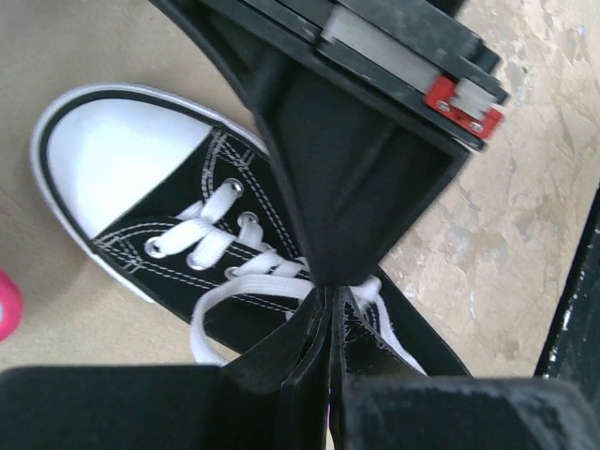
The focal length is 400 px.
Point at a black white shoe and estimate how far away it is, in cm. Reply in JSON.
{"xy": [153, 173], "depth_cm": 16.5}
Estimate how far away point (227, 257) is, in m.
0.166
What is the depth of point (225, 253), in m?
0.166
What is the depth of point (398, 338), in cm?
20.1
